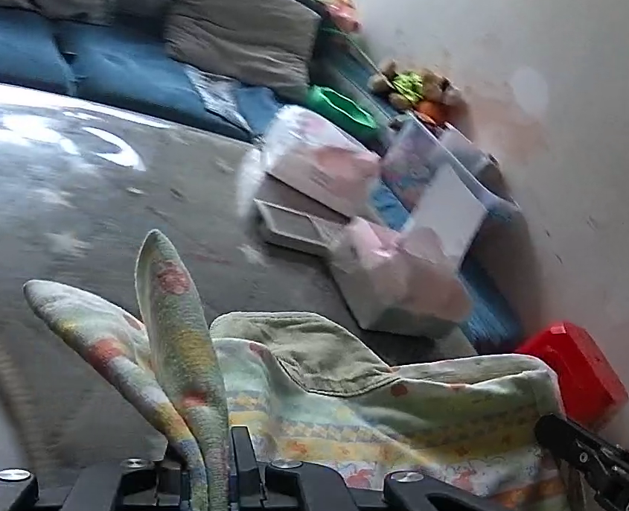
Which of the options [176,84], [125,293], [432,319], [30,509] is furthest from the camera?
[176,84]

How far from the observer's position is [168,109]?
55.01 inches

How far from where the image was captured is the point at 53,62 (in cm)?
122.1

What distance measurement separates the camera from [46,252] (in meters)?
0.298

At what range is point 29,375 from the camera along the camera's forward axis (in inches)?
9.05

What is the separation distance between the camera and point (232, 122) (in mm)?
1536

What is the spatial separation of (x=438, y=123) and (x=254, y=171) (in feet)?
5.211

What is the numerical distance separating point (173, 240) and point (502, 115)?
5.894ft

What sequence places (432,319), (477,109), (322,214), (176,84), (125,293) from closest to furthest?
1. (125,293)
2. (432,319)
3. (322,214)
4. (176,84)
5. (477,109)

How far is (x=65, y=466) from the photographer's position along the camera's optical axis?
8.21 inches

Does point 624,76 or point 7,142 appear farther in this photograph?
point 624,76

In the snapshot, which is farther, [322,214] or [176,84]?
[176,84]

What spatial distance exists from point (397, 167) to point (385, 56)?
712 millimetres

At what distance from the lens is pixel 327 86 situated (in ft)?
7.188

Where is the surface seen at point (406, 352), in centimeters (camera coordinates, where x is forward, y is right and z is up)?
(47.5, 8.1, -8.3)

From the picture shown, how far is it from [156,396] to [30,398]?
116 mm

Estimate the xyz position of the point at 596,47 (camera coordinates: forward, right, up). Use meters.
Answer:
(1.667, 1.014, 0.731)

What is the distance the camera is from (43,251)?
29.6 cm

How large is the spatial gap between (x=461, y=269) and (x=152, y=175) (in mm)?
1403

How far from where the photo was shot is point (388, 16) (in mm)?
2316

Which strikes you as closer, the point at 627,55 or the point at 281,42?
the point at 627,55

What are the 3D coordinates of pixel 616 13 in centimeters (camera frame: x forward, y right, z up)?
(161.1, 109.9, 85.4)

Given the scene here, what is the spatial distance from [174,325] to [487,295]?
1649 mm
